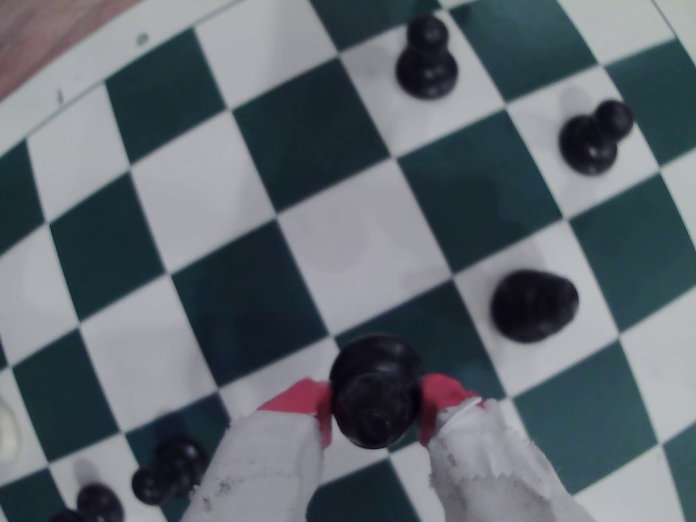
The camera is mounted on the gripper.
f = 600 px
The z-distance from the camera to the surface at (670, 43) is 162 millimeters.
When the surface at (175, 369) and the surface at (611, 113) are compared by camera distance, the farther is the surface at (175, 369).
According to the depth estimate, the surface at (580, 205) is 161 millimeters from the camera.
